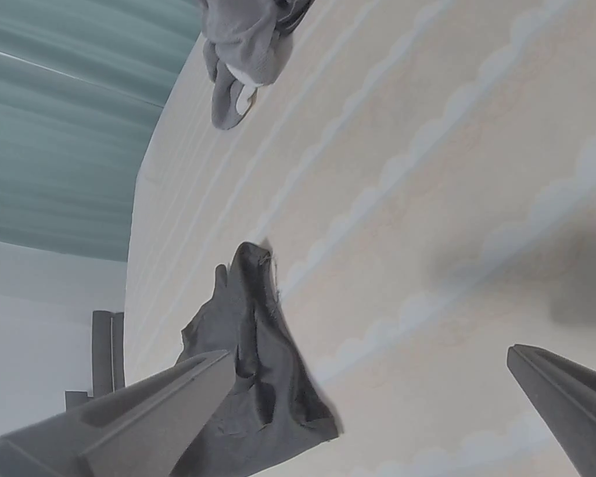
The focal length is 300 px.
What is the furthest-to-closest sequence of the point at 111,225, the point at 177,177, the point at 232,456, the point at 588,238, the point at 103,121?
the point at 111,225 → the point at 103,121 → the point at 177,177 → the point at 232,456 → the point at 588,238

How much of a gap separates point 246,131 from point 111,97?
1.589m

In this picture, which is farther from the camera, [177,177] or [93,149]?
[93,149]

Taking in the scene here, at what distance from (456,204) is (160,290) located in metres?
0.651

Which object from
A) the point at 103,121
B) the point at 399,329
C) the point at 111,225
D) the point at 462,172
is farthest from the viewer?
the point at 111,225

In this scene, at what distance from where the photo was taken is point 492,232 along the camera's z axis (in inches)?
4.76

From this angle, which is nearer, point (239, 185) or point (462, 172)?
point (462, 172)

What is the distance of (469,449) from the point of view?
0.377ft

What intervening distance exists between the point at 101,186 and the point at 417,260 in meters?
2.318

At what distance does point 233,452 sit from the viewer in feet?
0.935

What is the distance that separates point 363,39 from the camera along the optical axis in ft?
0.707

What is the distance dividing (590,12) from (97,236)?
2.878 meters

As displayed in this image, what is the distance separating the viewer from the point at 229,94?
428 millimetres

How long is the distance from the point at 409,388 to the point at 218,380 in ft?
0.349

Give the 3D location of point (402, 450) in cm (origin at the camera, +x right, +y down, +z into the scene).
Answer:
(5.2, 12.1, 14.5)

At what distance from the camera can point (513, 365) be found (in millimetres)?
78

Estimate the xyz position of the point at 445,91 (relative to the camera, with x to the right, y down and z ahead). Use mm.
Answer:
(84, -86, 148)

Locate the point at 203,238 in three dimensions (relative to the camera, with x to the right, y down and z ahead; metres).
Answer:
(-0.138, 0.001, 0.443)

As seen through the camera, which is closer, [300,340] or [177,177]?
[300,340]

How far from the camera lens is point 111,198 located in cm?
205.6

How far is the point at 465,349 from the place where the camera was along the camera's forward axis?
0.125 meters

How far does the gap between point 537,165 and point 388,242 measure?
0.093m

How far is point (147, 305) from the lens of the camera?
2.500 feet
